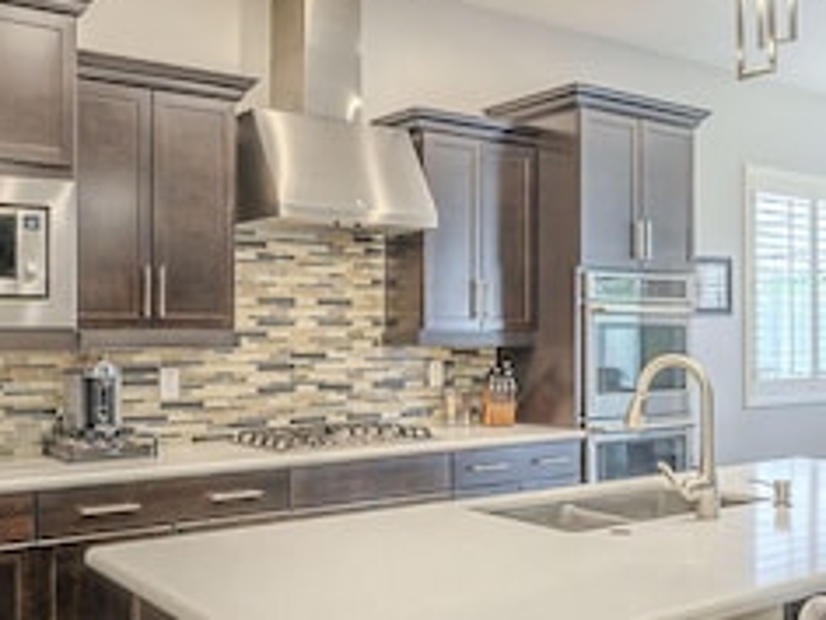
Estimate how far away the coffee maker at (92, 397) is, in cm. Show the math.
Opposite edges: (95, 359), (94, 436)
Physical size: about 28.4 cm
Size in the image = sqrt((95 - 94)^2 + (436 - 359)^2) = 77 px
Focal length: about 1030 px
Depth = focal length * physical size / size in the image = 1030 * 28.4 / 77 = 379.9 cm
